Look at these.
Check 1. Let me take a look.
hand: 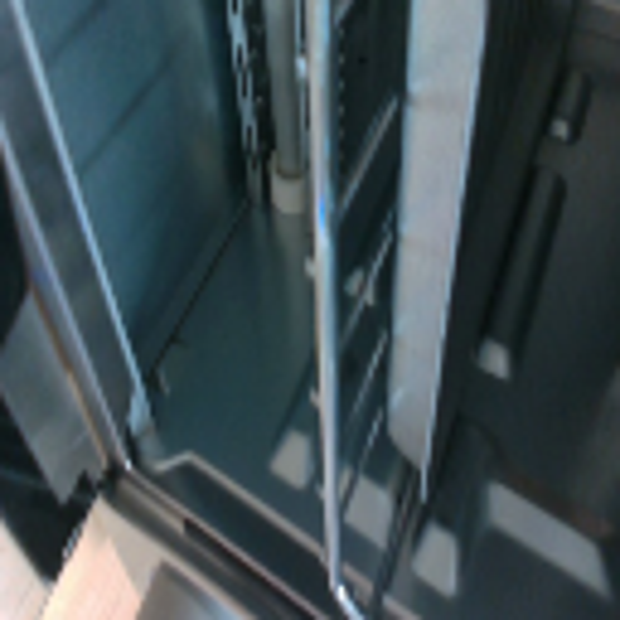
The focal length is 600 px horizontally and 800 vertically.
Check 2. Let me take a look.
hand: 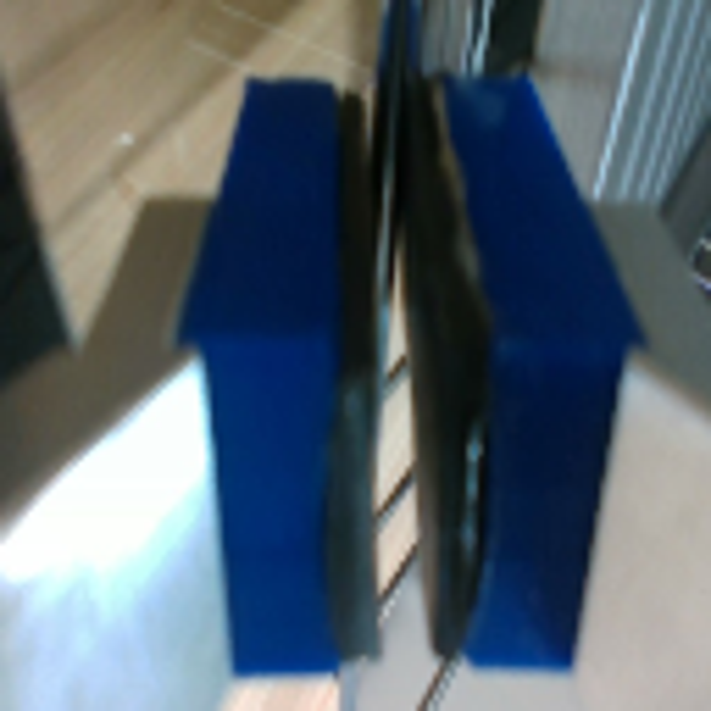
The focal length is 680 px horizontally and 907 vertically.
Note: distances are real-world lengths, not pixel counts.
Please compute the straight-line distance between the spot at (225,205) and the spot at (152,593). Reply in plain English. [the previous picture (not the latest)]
Roughly 9.9 cm.
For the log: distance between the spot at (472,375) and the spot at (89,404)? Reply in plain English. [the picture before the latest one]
Approximately 11.5 cm.
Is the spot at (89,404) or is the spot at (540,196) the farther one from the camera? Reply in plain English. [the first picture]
Farther: the spot at (540,196)
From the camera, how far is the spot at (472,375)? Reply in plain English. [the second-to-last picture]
It's about 19.0 cm away.
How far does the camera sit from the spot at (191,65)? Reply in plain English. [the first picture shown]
The camera is 17.6 cm from the spot at (191,65).
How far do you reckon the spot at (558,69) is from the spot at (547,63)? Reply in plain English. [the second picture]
Close to 0.5 cm.
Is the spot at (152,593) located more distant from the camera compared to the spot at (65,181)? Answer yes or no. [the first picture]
yes
